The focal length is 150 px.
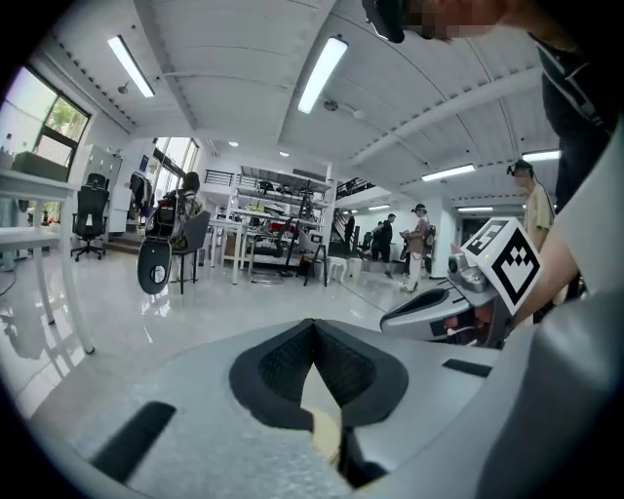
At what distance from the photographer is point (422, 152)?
2.457 m

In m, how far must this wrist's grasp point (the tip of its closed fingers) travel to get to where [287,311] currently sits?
1.347

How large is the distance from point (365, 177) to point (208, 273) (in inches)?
172.63

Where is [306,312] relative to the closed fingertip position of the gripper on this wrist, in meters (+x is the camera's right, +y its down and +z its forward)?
(-0.057, 0.576, 1.232)

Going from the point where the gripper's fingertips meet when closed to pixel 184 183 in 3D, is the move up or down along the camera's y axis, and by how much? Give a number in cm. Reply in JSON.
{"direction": "up", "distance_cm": 70.4}

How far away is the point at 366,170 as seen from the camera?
3.834 meters

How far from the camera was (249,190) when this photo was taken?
98.86 inches

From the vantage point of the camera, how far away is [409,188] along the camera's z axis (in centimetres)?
402.9

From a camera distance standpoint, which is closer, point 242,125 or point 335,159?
point 242,125

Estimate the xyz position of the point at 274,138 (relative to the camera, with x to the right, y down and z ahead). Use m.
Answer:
(-0.855, -2.485, 2.892)

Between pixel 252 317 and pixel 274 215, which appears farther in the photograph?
pixel 274 215

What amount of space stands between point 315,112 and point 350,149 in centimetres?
132.9

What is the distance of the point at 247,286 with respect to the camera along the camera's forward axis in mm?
1767

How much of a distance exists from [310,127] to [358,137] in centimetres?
102.0

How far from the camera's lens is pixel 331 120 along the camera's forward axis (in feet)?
7.383

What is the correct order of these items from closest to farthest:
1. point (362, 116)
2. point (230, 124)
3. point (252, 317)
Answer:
1. point (252, 317)
2. point (362, 116)
3. point (230, 124)

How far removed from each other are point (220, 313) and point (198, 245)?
78.3 centimetres

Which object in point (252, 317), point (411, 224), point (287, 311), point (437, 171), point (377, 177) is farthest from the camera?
point (411, 224)

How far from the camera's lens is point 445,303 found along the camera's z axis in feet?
0.400

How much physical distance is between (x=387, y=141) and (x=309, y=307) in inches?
126.08

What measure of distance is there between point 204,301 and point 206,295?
13.0 cm

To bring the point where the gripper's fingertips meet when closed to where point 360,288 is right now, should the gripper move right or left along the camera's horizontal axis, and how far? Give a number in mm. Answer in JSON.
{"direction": "right", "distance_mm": 821}

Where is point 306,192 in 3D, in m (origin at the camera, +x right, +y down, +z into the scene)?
(-0.096, -1.016, 2.650)

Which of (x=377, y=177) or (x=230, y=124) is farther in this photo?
(x=377, y=177)

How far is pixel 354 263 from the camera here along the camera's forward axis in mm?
3171

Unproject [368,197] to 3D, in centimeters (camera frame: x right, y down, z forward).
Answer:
(220.5, -194.6, 541.8)

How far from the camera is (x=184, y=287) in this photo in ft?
4.155
